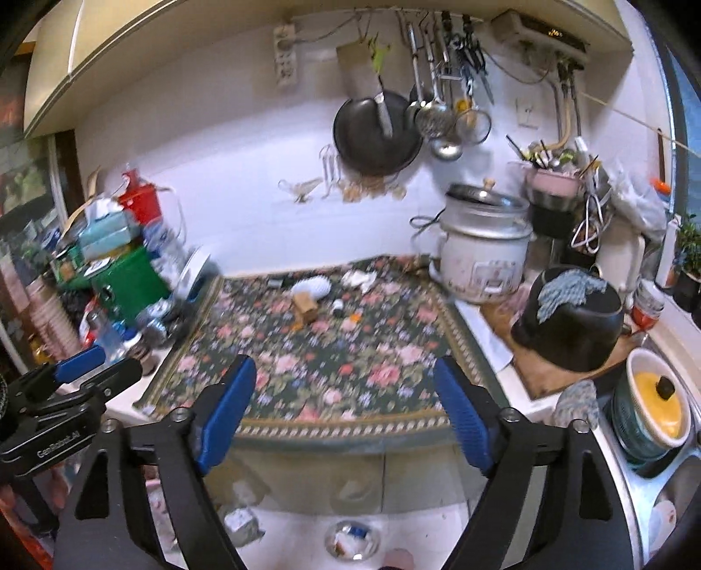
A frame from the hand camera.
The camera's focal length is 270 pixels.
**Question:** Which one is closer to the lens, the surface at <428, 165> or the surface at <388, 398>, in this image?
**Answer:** surface at <388, 398>

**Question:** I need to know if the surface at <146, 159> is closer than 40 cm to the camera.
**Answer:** no

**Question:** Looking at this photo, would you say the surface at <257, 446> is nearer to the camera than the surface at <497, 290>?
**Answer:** yes

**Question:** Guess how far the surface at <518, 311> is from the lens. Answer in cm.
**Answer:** 53.6

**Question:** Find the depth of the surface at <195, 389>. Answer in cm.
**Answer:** 48.9

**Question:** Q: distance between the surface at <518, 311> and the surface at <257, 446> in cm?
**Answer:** 61.7

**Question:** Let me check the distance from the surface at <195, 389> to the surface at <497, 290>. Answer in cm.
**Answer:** 72.7

